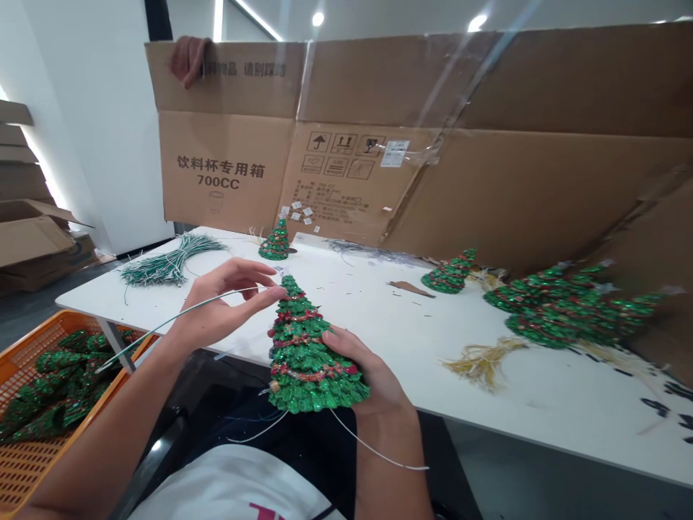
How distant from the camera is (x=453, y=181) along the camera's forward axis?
75.5cm

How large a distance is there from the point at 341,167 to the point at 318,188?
0.098m

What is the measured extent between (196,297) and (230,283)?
0.067 meters

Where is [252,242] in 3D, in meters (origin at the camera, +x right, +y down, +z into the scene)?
(-0.329, -0.085, 0.763)

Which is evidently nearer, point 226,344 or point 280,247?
point 226,344

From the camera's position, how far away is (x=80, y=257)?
1.030m

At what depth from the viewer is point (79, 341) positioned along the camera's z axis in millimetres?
597

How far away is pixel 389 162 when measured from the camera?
709mm

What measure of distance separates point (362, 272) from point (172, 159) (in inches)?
32.86

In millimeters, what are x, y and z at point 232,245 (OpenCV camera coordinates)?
(-374, -66, 694)

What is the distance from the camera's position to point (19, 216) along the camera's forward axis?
78.8 centimetres

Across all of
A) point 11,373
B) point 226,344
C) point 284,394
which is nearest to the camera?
point 284,394

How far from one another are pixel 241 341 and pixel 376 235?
60.5 cm

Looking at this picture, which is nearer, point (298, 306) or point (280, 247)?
point (298, 306)

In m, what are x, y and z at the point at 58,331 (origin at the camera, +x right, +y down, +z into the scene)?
(-1.124, 0.396, 0.575)

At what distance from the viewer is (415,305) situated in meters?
0.679

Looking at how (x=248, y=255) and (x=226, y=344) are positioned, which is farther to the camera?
(x=248, y=255)

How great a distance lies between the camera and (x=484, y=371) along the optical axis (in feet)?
1.679

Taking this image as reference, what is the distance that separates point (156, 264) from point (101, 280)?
0.414 feet

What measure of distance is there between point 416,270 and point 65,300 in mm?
977

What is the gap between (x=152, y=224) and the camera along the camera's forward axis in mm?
1420

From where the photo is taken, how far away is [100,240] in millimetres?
1223

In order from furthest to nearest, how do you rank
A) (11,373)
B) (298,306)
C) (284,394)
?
(11,373)
(298,306)
(284,394)
